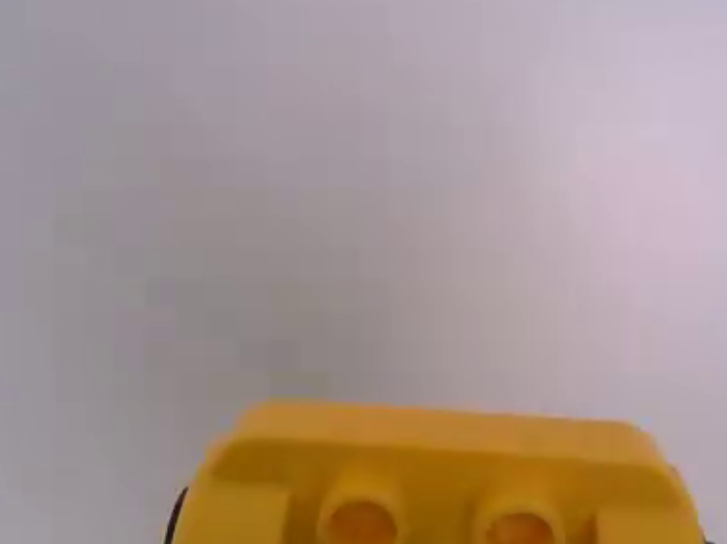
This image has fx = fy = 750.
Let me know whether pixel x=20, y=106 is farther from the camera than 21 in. no
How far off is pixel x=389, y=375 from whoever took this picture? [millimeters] 219 mm, roughly.
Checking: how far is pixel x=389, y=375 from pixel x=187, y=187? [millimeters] About 78 mm apart.
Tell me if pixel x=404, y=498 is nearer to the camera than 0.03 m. no
